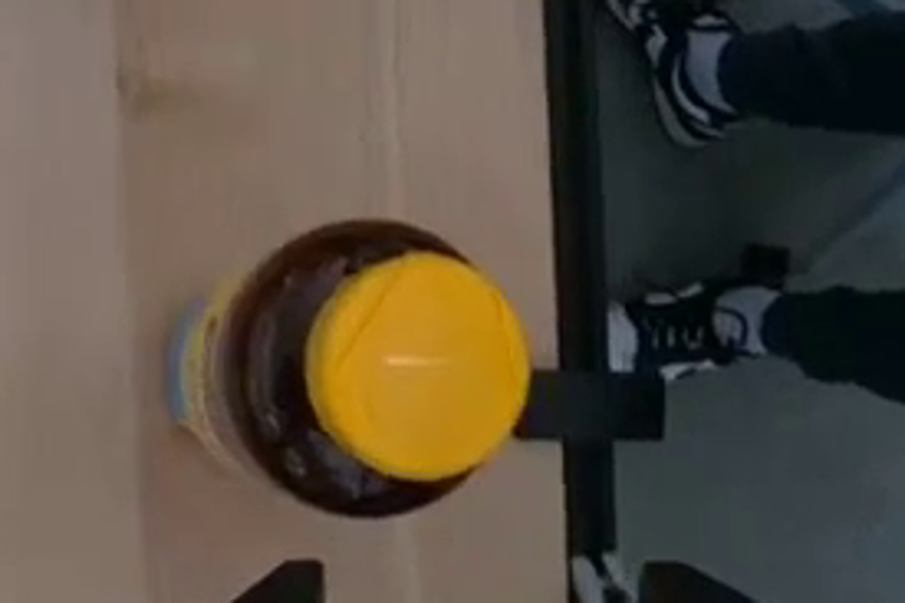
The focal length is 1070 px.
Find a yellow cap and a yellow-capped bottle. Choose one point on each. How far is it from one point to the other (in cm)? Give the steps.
Yellow cap: pixel (422, 370), depth ~ 22.5 cm
Yellow-capped bottle: pixel (347, 364), depth ~ 22.1 cm
Offset in the image plane ~ 1.6 cm
Depth offset = 22.5 - 22.1 = 0.4 cm
Straight-line distance = sqrt(offset in the image plane**2 + depth offset**2) = sqrt(1.6**2 + 0.4**2) = 1.6 cm
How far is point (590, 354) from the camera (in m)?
0.395
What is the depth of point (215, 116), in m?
0.343
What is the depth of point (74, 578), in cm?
33.3
